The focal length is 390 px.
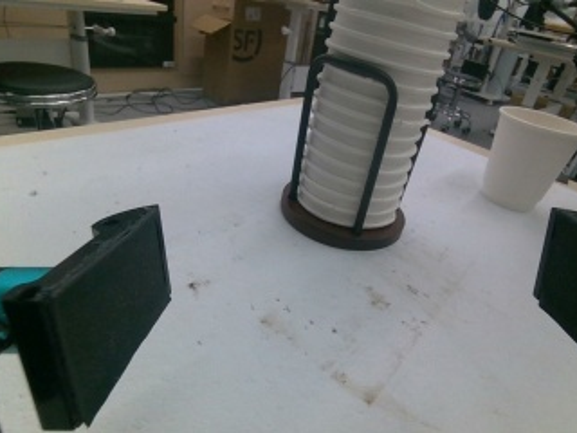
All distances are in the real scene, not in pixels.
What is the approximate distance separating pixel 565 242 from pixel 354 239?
0.677 feet

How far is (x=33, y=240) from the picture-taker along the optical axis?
0.26 meters

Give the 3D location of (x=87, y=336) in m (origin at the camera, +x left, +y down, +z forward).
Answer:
(0.032, 0.019, 0.064)

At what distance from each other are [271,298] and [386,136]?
0.426 ft

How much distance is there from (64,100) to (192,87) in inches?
67.55

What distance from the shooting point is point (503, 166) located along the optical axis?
396 millimetres

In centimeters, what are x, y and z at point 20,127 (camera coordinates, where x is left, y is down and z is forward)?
(114.3, -38.3, 175.2)

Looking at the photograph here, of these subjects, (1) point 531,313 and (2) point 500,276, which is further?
(2) point 500,276

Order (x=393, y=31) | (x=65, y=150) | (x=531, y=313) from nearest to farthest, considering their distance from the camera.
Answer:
(x=393, y=31)
(x=531, y=313)
(x=65, y=150)

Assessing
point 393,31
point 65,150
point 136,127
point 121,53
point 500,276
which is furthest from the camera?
point 121,53

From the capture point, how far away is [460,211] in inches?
15.22

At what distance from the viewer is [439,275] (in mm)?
287

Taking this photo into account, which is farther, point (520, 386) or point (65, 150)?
point (65, 150)

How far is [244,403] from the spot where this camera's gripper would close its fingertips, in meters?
0.11

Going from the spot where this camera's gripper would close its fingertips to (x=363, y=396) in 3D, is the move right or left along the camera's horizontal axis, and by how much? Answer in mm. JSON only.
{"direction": "right", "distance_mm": 19}

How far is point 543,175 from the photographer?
37.8 centimetres

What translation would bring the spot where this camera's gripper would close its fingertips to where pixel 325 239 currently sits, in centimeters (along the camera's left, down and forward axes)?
(-1.1, 1.0, 18.4)

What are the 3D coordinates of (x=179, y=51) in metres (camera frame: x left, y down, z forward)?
(0.718, -1.096, 2.647)

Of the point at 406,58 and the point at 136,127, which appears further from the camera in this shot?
the point at 136,127

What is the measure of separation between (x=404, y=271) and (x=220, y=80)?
2523 mm

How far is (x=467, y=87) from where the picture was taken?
3811 millimetres

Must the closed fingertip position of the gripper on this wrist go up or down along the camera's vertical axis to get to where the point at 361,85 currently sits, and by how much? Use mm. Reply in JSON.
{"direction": "up", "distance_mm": 93}

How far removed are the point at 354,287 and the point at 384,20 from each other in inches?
6.71

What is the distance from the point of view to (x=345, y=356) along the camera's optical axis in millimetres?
210

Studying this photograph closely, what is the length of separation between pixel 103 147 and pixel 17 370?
9.98 inches

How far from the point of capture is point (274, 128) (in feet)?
1.68

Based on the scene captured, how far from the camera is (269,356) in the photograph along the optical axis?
20.3cm
